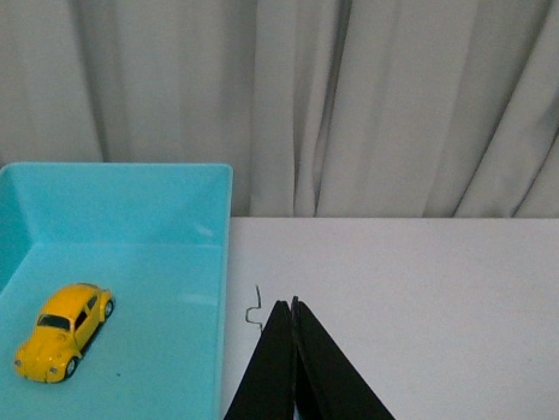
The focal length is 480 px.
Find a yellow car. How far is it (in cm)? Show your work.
Pixel: (73, 313)
Opposite edges: (33, 380), (92, 285)
Size in pixels = √((92 − 33)² + (380 − 285)²) = 112 px
Physical size ≈ 9.0 cm
Depth = focal length × physical size ÷ size in pixels = 480 × 9.0 ÷ 112 = 38.6 cm
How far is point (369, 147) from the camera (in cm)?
54.9
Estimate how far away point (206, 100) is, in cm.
53.3
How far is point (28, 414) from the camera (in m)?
0.37
